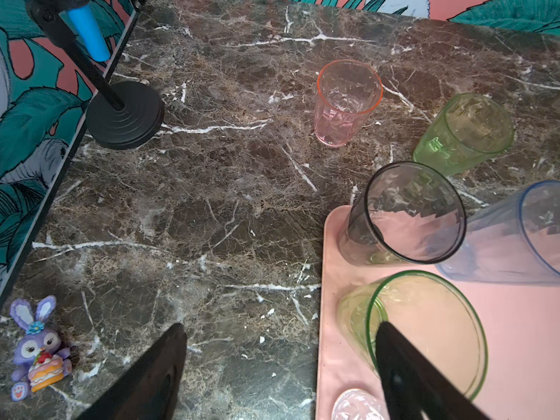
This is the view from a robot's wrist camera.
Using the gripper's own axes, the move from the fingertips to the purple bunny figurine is 24 centimeters to the left, 17 centimeters down and 9 centimeters forward.
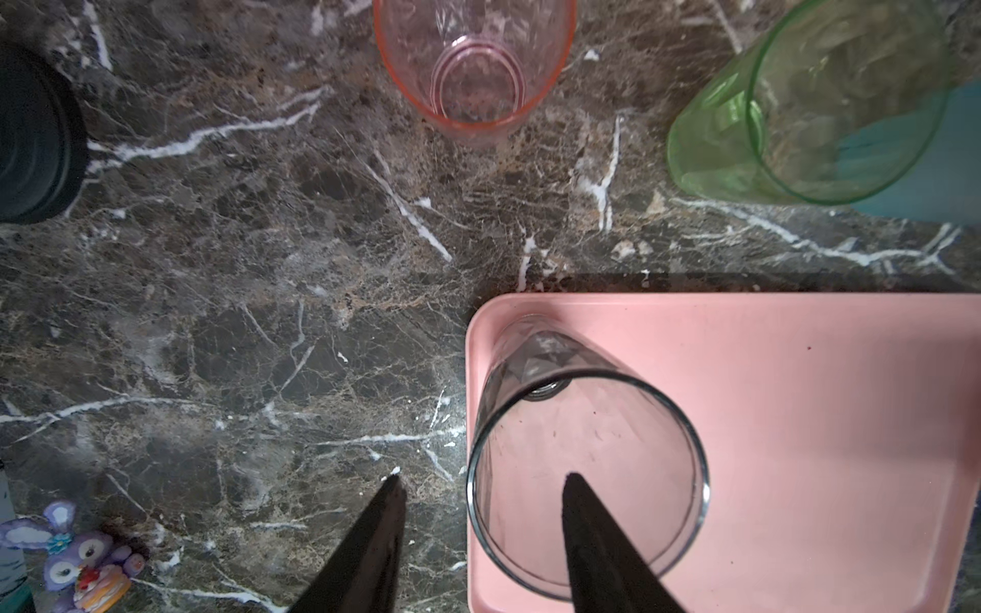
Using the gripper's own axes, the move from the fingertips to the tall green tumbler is 12 centimeters to the right, 7 centimeters up and 10 centimeters forward.
